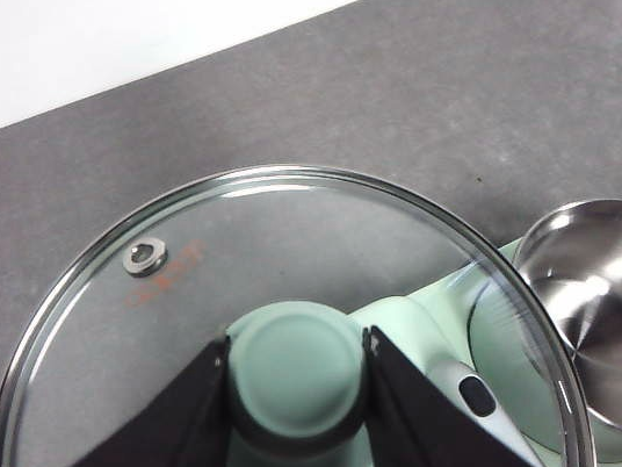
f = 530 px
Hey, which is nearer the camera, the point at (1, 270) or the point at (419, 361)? The point at (419, 361) is the nearer one.
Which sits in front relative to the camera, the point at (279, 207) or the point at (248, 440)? It's the point at (248, 440).
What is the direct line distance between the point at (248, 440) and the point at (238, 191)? They're about 92 mm apart.
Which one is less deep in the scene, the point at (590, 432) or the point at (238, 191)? The point at (590, 432) is nearer.
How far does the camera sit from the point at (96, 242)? Roughly 166 mm from the viewpoint.
